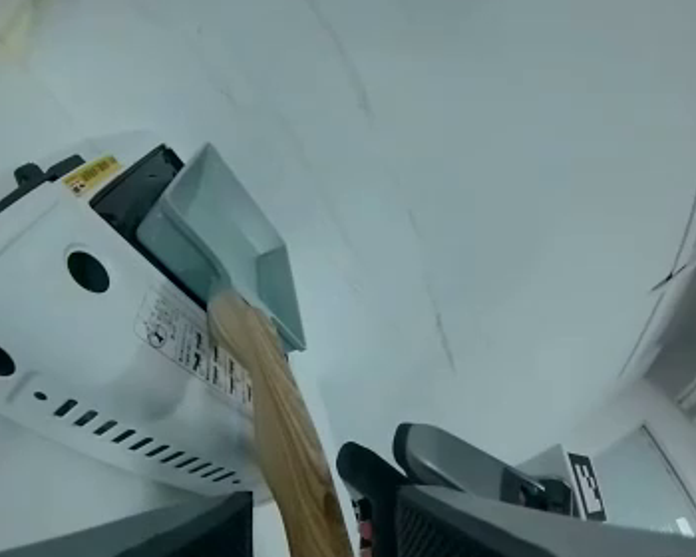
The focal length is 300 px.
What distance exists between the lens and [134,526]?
42 millimetres

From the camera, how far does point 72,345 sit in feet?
0.306

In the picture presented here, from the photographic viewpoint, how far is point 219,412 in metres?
0.151

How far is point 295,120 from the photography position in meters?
0.384

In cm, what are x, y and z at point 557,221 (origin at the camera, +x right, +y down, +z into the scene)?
(45.2, -13.8, 60.6)

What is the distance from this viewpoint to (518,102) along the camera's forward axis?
45.0 centimetres

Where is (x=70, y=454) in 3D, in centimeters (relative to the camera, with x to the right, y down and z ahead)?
(-15.9, 9.3, 11.0)

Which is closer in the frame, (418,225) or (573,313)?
(418,225)

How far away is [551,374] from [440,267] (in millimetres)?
764

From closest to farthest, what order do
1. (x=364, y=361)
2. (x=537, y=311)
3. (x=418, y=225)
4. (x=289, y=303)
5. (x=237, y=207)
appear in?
(x=289, y=303) < (x=237, y=207) < (x=418, y=225) < (x=364, y=361) < (x=537, y=311)

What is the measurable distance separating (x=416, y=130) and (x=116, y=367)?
0.463 metres

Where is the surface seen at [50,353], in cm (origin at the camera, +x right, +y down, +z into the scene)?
(-11.8, 2.3, 8.5)

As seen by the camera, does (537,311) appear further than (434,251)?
Yes

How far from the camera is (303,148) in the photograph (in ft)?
1.331

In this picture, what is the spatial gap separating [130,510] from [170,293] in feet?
0.465

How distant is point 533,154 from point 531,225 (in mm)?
149

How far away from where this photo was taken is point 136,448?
123 mm

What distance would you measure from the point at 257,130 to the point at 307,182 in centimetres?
9.7

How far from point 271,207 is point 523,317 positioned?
67.7 centimetres

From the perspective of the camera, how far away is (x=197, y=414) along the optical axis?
138 mm

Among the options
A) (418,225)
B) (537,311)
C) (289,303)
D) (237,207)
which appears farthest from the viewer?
(537,311)

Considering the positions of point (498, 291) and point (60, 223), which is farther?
point (498, 291)

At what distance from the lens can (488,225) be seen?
560 mm
